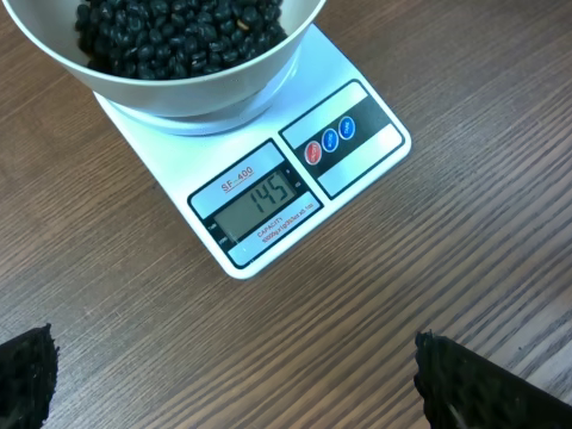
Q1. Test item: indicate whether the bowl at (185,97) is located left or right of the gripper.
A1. left

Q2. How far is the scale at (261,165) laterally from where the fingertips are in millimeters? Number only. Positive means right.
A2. 10

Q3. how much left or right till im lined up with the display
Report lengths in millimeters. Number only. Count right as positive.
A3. 16

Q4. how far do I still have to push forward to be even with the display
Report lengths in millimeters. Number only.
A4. 152

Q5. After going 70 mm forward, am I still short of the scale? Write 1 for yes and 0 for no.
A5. 1

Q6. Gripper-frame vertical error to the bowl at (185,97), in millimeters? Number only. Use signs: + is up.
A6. 43

